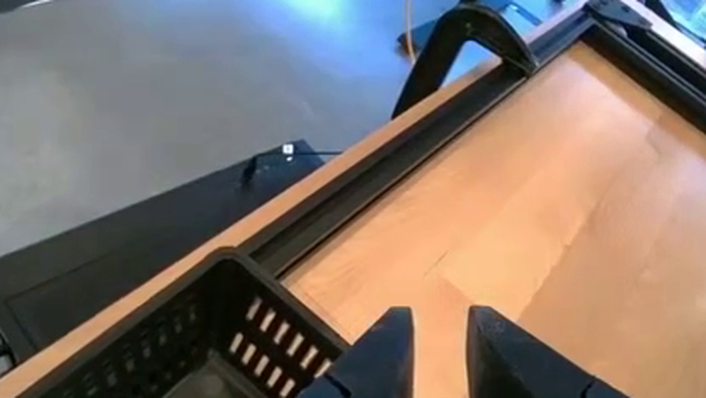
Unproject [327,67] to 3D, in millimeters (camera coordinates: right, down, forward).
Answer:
(-80, -422, 1814)

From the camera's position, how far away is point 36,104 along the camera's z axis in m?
1.361

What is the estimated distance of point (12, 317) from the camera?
21.46 inches

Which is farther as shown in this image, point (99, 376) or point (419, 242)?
point (419, 242)

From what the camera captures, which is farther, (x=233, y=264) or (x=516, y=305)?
(x=516, y=305)

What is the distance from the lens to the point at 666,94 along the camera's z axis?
503 millimetres

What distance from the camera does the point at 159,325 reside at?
18.5cm

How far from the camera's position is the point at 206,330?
21.3cm

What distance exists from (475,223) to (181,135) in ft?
4.037

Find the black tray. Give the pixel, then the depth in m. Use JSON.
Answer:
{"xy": [162, 376], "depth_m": 0.203}

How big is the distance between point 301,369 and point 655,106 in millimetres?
441

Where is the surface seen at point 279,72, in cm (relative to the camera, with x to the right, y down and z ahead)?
(-22.1, -38.3, 171.7)

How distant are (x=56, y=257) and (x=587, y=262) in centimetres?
53.2

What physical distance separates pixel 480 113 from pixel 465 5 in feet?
0.302

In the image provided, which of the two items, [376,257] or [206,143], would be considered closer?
[376,257]

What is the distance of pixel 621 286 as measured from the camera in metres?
0.334

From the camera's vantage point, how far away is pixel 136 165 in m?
1.331

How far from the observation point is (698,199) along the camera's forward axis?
1.391ft
